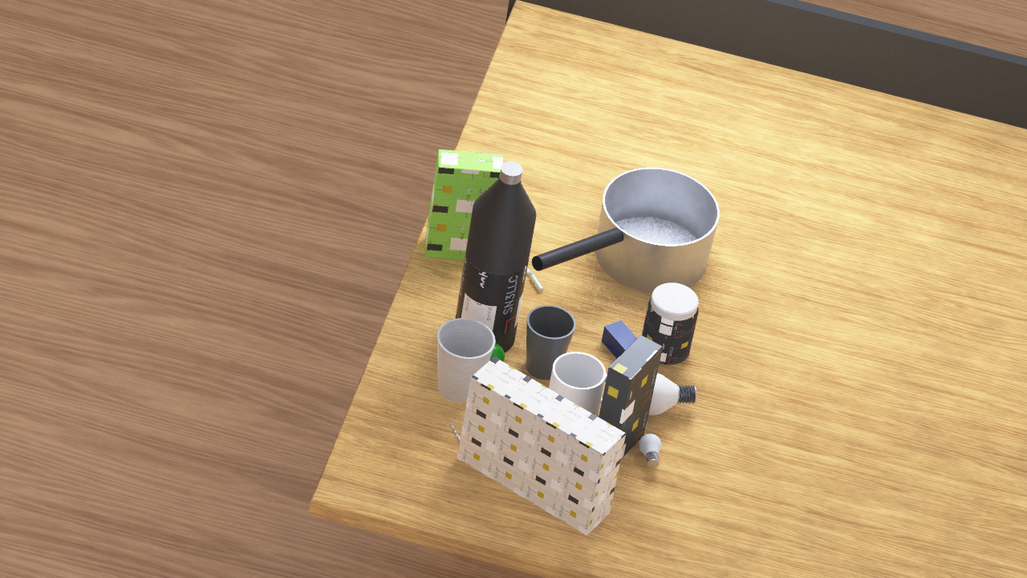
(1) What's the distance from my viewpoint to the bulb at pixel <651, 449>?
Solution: The bulb at pixel <651, 449> has a depth from the camera of 5.10 metres.
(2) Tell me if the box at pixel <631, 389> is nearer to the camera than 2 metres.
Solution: No
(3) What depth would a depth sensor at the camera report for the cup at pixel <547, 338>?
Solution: The cup at pixel <547, 338> sits 5.14 metres from the camera.
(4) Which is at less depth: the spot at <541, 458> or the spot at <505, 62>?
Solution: Between the spot at <541, 458> and the spot at <505, 62>, the one more in the foreground is the spot at <541, 458>.
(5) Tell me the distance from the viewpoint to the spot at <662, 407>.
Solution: The distance between the lens and the spot at <662, 407> is 5.15 metres.
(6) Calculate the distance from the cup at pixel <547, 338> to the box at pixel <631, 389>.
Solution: The distance separating the cup at pixel <547, 338> and the box at pixel <631, 389> is roughly 0.19 metres.
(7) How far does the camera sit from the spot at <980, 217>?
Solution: Relative to the camera, the spot at <980, 217> sits at a depth of 5.59 metres.
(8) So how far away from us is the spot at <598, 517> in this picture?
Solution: In this image, the depth of the spot at <598, 517> is roughly 5.00 metres.
